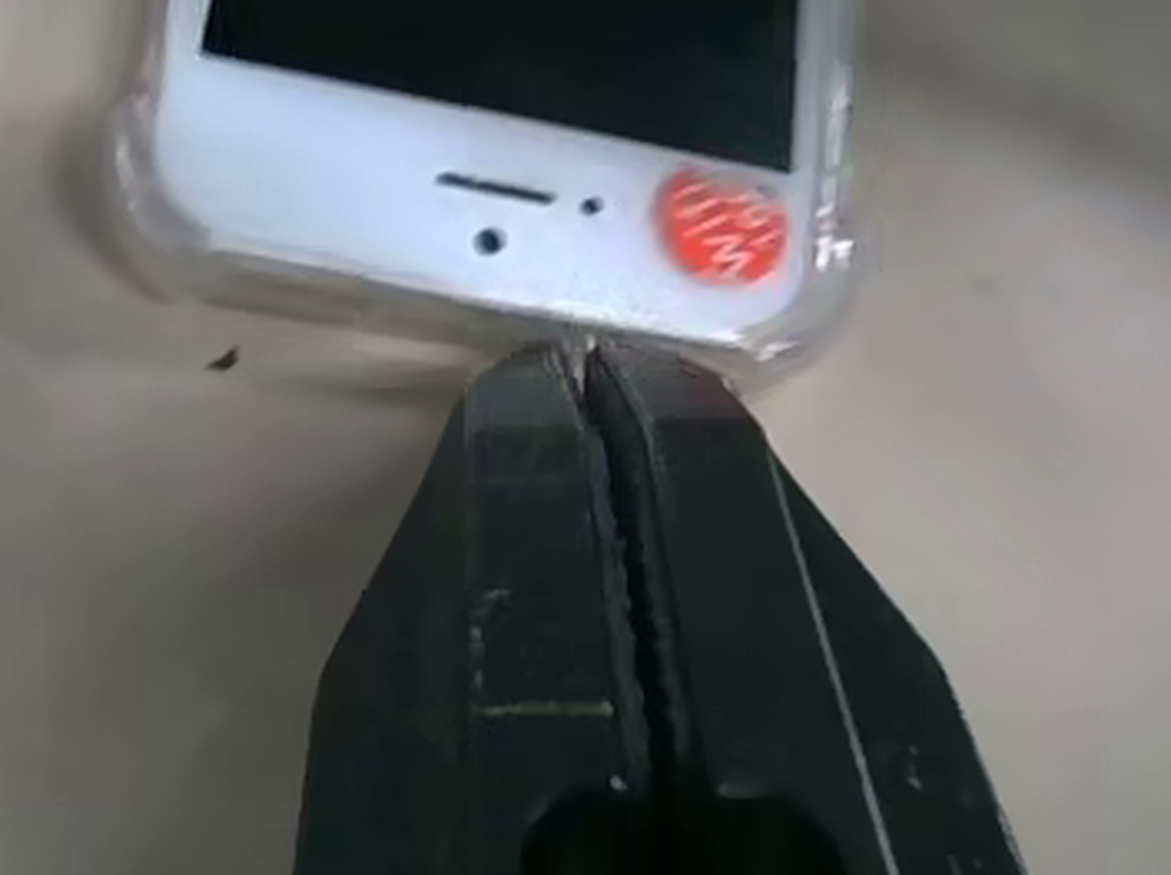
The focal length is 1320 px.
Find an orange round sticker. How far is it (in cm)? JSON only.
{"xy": [721, 227], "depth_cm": 10.9}
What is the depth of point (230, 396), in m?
0.10
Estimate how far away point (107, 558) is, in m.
0.10
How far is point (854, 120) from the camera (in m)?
0.12
